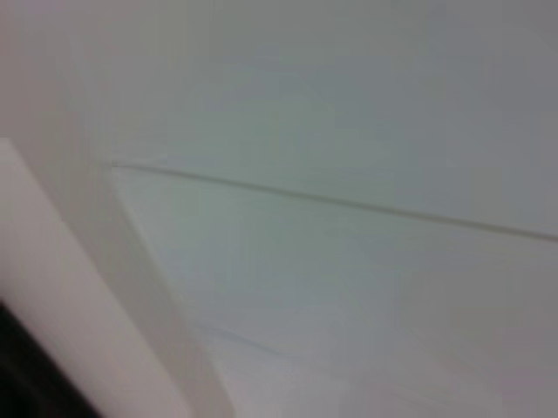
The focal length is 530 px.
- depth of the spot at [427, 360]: 26.6 in.
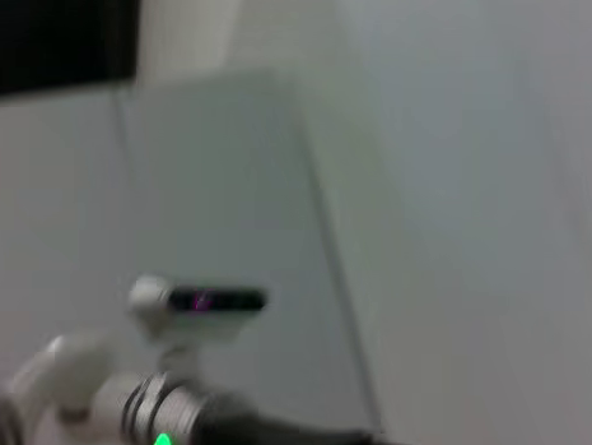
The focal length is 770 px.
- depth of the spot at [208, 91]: 65.4 in.
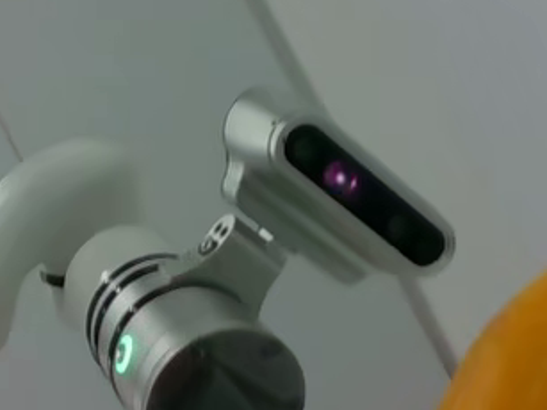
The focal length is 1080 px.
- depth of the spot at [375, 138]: 45.5 in.
